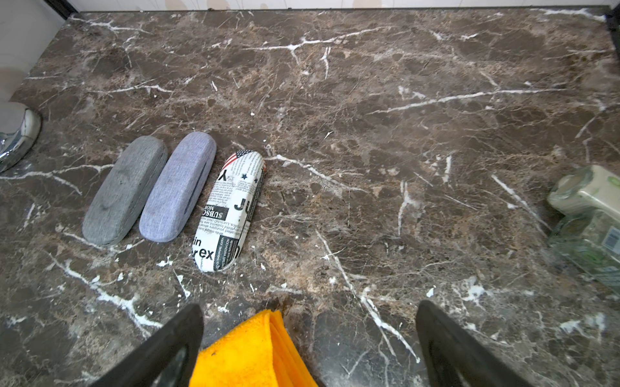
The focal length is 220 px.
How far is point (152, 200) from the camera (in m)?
0.302
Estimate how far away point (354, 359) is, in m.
0.241
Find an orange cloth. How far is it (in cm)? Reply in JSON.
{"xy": [253, 356], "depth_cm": 20.6}
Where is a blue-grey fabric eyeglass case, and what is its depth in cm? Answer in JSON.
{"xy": [121, 196], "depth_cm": 30.9}
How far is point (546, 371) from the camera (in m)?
0.217
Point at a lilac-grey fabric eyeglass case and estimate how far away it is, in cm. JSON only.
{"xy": [179, 184], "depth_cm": 29.8}
